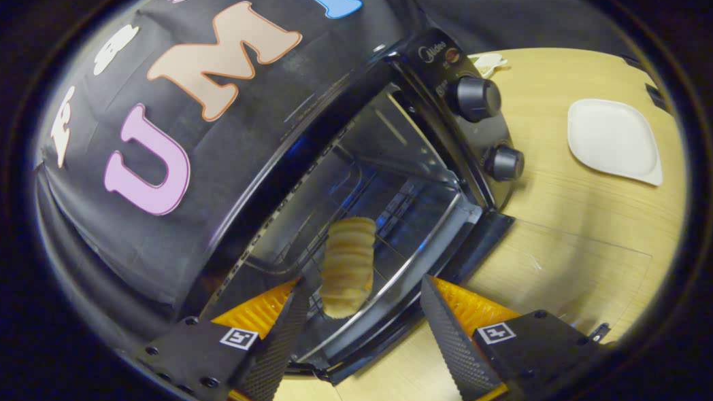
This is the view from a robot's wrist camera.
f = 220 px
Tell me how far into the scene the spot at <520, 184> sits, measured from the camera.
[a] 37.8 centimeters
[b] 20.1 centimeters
[b] 20.1 centimeters
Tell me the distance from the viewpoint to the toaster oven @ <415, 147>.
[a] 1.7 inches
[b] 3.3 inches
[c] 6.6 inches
[c] 6.6 inches
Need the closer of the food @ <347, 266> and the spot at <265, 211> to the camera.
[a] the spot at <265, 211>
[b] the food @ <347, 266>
[a] the spot at <265, 211>
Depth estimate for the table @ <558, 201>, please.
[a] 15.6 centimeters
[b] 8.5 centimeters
[a] 15.6 centimeters
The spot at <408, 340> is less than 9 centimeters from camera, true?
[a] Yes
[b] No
[b] No
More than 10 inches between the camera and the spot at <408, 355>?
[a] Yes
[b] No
[b] No
